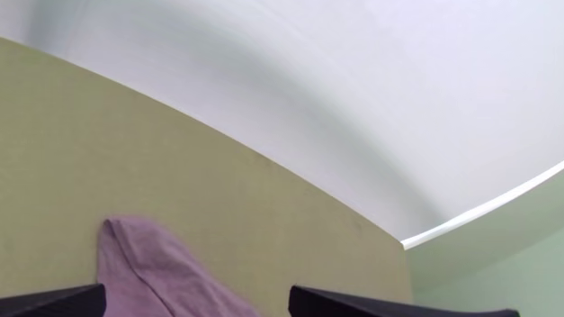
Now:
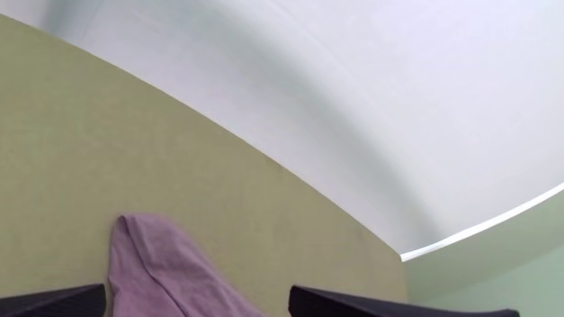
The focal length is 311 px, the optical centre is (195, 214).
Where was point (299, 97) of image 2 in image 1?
[285, 92]
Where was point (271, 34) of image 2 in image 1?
[249, 31]
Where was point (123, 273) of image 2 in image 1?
[110, 274]
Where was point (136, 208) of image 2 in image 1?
[122, 211]
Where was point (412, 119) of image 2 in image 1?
[401, 105]
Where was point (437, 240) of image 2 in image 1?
[439, 224]
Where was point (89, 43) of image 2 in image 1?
[74, 54]
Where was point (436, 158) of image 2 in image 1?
[430, 143]
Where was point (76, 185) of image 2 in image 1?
[63, 193]
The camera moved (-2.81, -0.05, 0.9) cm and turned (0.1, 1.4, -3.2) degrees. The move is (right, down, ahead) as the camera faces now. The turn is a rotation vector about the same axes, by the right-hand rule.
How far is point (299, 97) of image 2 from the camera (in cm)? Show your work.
Same point in image 1: (285, 92)
Lens distortion: too large to triangulate
Estimated depth ≈ 52.4 cm
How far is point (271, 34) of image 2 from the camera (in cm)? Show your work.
Same point in image 1: (249, 31)
Lens distortion: too large to triangulate
Estimated depth ≈ 42.3 cm
